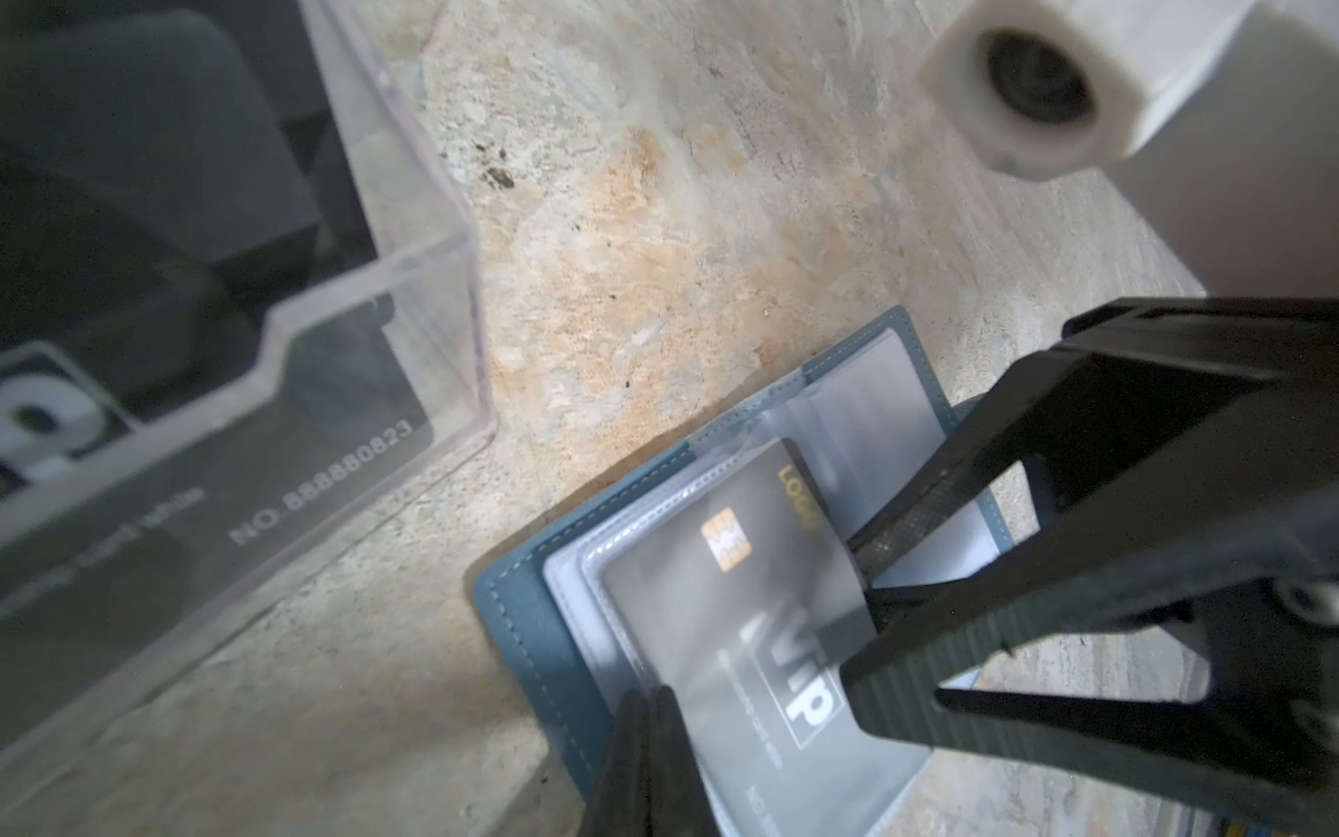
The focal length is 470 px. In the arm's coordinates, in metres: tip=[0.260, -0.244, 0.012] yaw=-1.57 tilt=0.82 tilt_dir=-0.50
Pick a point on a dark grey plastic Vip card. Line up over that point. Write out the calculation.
Dark grey plastic Vip card: at (736, 597)
Spot straight below the gripper: (620, 704)
Error right in the image: about 0.019 m
Error up in the image: about 0.021 m
Image right, in the arm's axes = (cos(yaw), sin(yaw)) = (cos(-1.57), sin(-1.57)) = (0.001, -1.000)
Image up, in the arm's axes = (-sin(yaw), cos(yaw)) = (1.000, 0.001)
Move = error right * image right + error up * image up = 0.019 * (0.001, -1.000) + 0.021 * (1.000, 0.001) = (0.021, -0.019) m
New position = tip + move = (0.260, -0.244) + (0.021, -0.019) = (0.281, -0.263) m
Distance to move = sqrt(0.021^2 + (-0.019)^2) = 0.028 m
Lined up before the move (within 0.02 m)? 0.028 >= 0.02, so no
